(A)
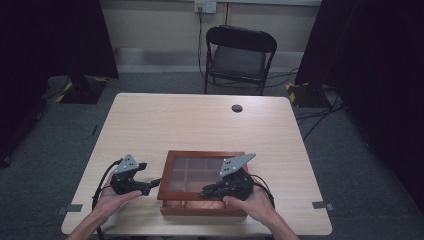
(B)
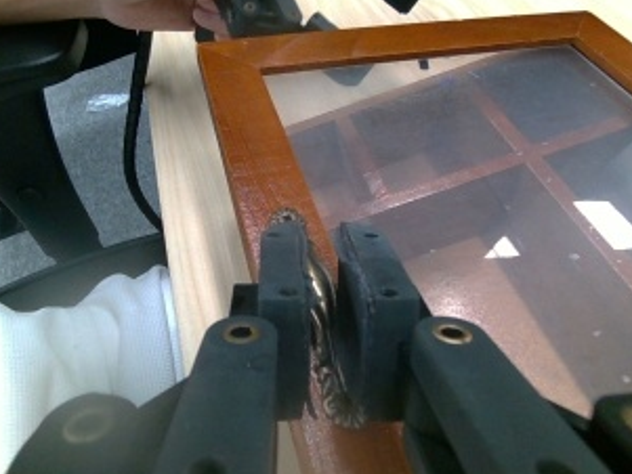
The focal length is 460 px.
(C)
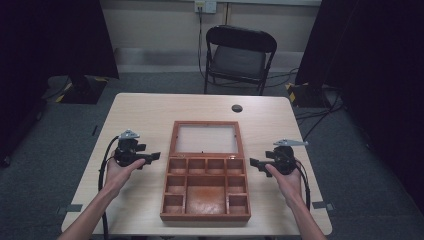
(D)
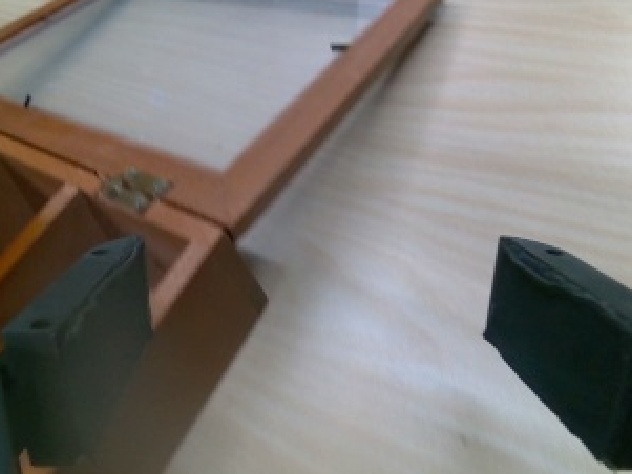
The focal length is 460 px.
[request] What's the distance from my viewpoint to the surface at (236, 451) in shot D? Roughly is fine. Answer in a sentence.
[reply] Measured from the camera, the surface at (236, 451) in shot D is 15 cm away.
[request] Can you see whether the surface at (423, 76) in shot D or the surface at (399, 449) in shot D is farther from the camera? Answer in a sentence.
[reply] Checking the surface at (423, 76) in shot D against the surface at (399, 449) in shot D, the farther from the camera turns out to be the surface at (423, 76) in shot D.
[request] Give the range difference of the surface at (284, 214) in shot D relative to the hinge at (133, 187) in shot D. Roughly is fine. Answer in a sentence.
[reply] The depth gap between the hinge at (133, 187) in shot D and the farther surface at (284, 214) in shot D is 4 cm.
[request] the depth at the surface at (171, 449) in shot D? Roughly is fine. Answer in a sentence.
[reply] The surface at (171, 449) in shot D has a depth from the camera of 15 cm.
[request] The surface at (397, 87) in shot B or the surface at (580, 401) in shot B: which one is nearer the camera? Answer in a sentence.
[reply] The surface at (397, 87) in shot B and the surface at (580, 401) in shot B differ in depth, and the closer of them is the surface at (580, 401) in shot B.
